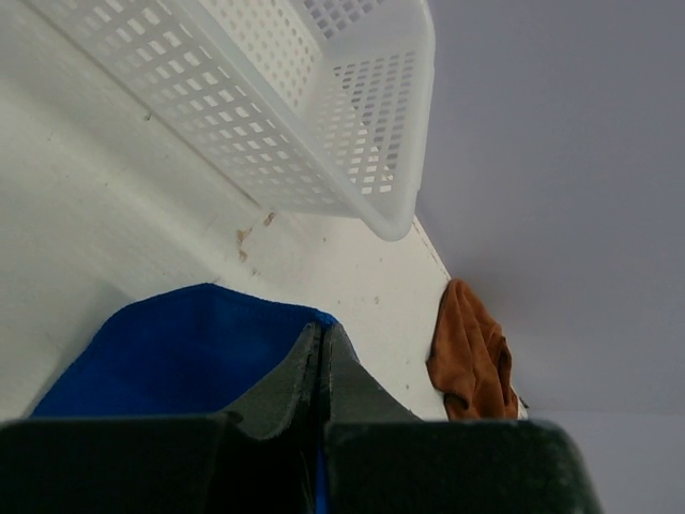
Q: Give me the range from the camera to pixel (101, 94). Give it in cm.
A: 22 centimetres
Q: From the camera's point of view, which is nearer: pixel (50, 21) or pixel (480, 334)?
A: Pixel (50, 21)
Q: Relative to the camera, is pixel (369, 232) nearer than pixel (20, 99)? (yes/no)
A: No
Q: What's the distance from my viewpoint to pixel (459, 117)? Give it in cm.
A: 44 centimetres
